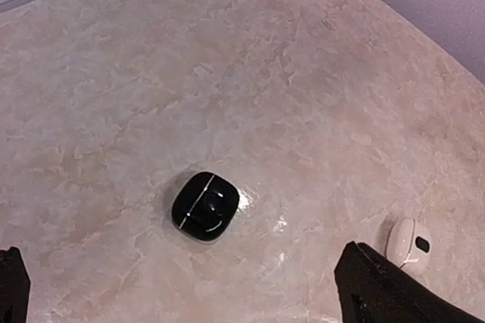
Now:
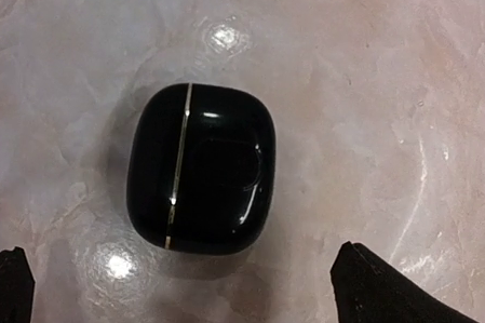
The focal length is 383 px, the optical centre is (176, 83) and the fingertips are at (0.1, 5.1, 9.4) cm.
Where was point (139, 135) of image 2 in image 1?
[185, 186]
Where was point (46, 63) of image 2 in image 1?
[157, 143]
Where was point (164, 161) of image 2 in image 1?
[193, 196]
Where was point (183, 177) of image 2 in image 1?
[197, 204]
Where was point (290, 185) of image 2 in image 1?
[236, 231]
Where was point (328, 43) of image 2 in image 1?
[278, 186]
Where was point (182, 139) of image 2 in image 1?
[202, 193]
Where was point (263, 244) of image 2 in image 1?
[215, 250]
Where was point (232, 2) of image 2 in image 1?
[244, 154]
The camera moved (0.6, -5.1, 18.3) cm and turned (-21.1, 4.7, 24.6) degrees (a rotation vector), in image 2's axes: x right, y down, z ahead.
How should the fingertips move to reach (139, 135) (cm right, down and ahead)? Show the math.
Same point in image 1: (185, 186)
Lens distortion: small
With the camera's turn undone = (185, 186) rotated by (21.1, -4.7, -24.6) degrees = (166, 40)
Parallax in y = 40 − 135 = -95 px
Pixels from centre = 40 − 83 = -43 px
Depth = (focal length × move down − pixels from centre × move ahead) / parallax = (383 × (-5.1) − (-43) × 18.3) / (-95) = (-1953.3 − (-786.9)) / (-95) = -1166.4 / (-95) = 12.3 cm
Right of the camera = (x − centre x) × depth / focal length = (139 − 176) × 12.3 / 383 = -1.2 cm
Down from the camera = (y − centre y) × depth / focal length = (135 − 83) × 12.3 / 383 = 1.7 cm
Offset = (right, down, depth) − fingertips = (-1.2, 1.7, 12.3) − (0.1, 5.1, 9.4) = (-1.3, -3.4, 2.9) cm
Between the fingers? no
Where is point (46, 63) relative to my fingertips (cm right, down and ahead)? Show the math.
Same point in image 1: (157, 143)
Lens distortion: too large to triangulate
Estimated depth ≈ 14.5 cm
Right of the camera ≈ -5.1 cm
Down from the camera ≈ -0.8 cm
Offset = (right, down, depth) − fingertips = (-5.1, -0.8, 14.5) − (0.1, 5.1, 9.4) = (-5.2, -5.9, 5.1) cm
Between the fingers? no
